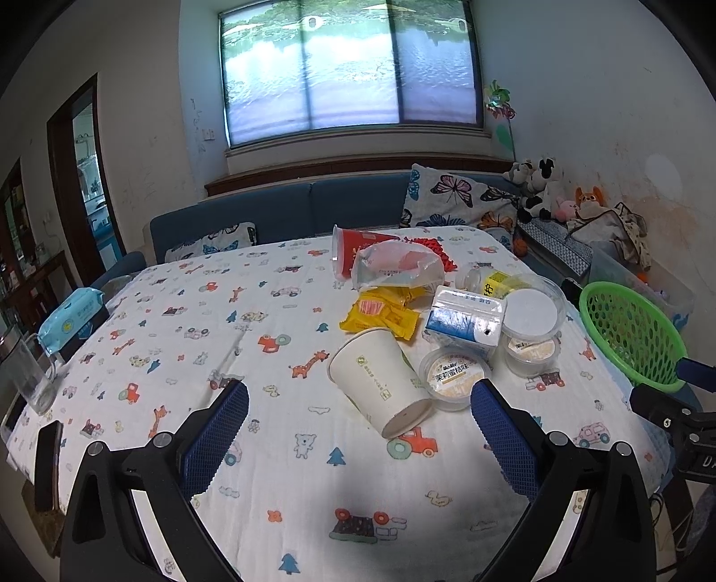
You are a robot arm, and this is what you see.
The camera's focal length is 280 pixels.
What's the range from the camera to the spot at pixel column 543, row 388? 0.24 metres
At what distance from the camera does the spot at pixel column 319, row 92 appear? 1.61 metres
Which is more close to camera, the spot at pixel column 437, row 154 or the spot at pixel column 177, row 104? the spot at pixel column 177, row 104
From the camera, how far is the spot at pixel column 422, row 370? 0.25 metres
